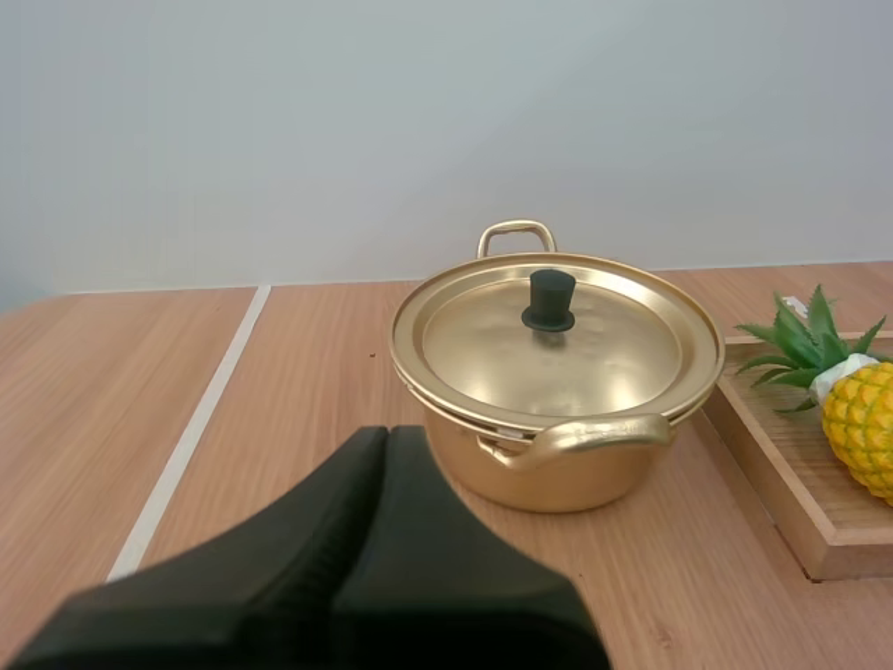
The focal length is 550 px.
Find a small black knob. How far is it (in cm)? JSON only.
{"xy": [551, 299], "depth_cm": 26.8}
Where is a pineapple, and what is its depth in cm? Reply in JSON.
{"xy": [865, 426], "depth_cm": 25.0}
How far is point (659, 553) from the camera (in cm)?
25.3
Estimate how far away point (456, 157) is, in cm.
43.4
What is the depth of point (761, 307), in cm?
43.7
